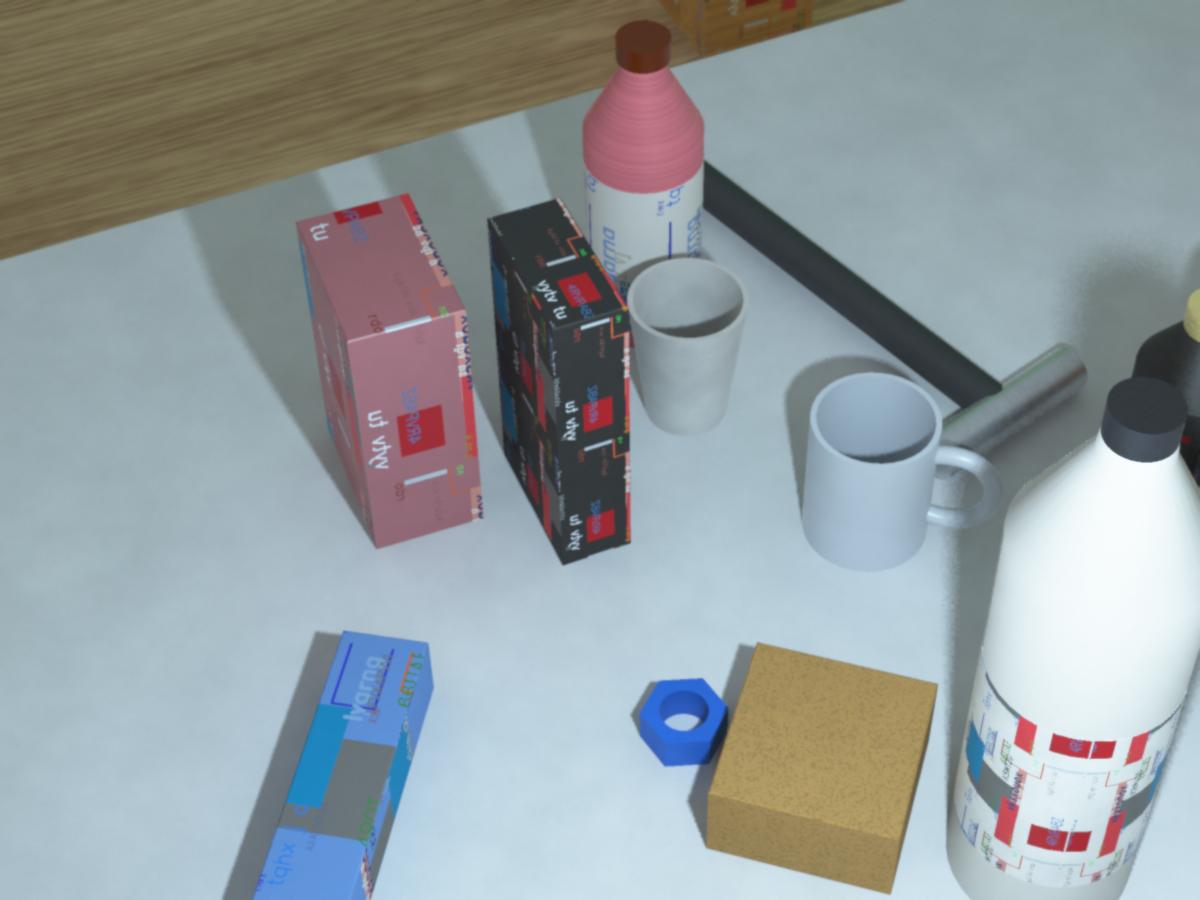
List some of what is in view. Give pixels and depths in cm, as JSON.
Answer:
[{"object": "bottle", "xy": [642, 161], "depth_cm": 117.8}, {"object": "box", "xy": [562, 378], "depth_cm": 106.5}]

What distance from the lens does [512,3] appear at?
2655 millimetres

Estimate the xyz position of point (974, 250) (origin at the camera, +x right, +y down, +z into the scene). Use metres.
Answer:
(0.230, -0.123, 1.334)

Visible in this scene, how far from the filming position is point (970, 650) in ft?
3.698

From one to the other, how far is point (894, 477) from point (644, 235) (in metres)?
0.213

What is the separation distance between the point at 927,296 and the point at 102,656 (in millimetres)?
529

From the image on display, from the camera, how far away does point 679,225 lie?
3.998ft

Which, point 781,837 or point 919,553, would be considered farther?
point 919,553

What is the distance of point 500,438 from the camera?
1.234 metres

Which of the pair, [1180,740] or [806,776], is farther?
[1180,740]

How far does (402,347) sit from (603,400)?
10.4 centimetres

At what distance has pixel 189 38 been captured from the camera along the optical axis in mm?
2617

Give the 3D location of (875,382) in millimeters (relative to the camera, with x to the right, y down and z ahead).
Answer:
(146, -36, 1149)

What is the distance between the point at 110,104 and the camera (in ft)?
8.314

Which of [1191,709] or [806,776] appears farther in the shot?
[1191,709]

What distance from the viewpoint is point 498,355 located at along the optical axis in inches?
45.77

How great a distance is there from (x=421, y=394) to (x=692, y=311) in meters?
0.195

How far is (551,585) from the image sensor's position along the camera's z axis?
1161mm
